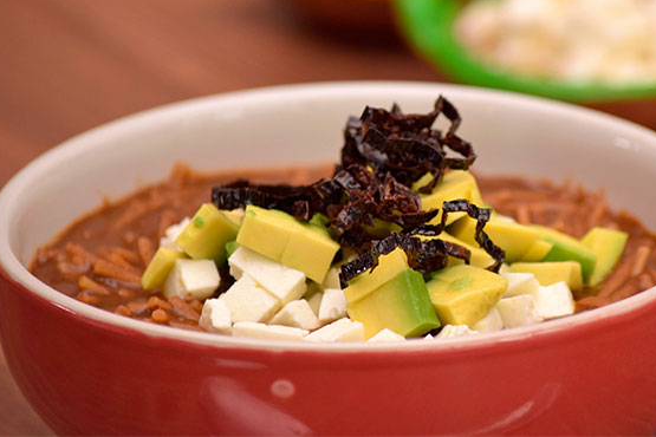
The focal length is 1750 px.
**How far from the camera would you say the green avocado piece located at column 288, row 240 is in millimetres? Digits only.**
366

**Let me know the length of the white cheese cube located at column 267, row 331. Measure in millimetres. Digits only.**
15

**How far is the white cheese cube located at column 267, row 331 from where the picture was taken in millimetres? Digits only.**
345

